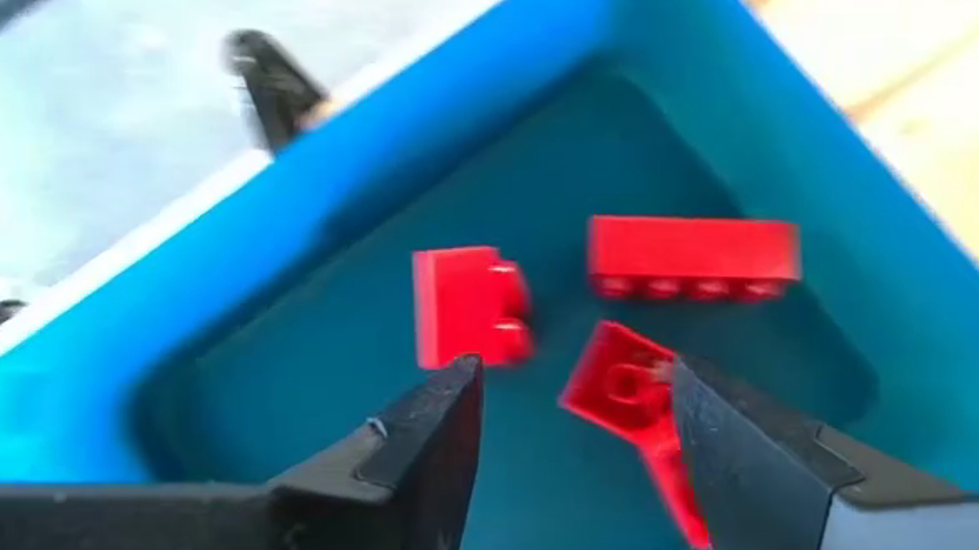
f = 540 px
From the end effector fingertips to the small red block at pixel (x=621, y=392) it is 7.6 centimetres.
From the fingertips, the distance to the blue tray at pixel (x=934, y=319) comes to 12.0 centimetres.
